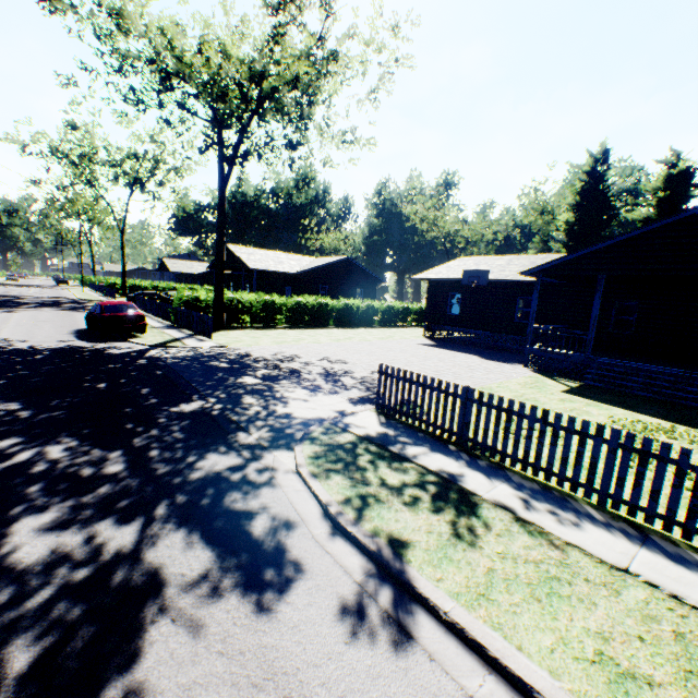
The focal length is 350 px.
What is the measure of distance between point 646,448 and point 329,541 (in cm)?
452

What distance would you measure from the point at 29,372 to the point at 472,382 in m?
14.2

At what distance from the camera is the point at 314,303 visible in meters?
29.0

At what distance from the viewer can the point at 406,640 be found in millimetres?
3070

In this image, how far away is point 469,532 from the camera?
14.4 feet

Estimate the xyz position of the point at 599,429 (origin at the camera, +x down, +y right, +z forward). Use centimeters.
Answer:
(121, 379, 528)

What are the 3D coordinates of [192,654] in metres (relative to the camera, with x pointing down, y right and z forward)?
(2.47, -1.26, 2.81)

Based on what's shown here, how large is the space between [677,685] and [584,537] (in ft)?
5.89

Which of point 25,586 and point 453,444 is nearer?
point 25,586

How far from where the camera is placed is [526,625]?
317 centimetres

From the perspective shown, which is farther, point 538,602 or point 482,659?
point 538,602

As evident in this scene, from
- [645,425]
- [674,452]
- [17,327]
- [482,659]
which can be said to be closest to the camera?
[482,659]

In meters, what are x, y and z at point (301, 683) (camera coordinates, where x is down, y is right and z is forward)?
(2.56, -0.36, 2.67)

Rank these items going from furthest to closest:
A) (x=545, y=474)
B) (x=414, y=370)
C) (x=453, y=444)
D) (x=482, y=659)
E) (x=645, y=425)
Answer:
1. (x=414, y=370)
2. (x=645, y=425)
3. (x=453, y=444)
4. (x=545, y=474)
5. (x=482, y=659)

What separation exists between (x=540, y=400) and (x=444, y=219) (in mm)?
58445

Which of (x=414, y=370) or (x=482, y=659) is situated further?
(x=414, y=370)

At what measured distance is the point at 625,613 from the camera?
11.1ft

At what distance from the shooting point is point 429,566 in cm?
379

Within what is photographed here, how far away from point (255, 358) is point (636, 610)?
1318 cm

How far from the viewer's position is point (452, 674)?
2822 mm

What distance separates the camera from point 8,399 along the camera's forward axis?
7.93 metres

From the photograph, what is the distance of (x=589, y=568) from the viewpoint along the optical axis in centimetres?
393

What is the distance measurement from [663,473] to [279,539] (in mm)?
5169
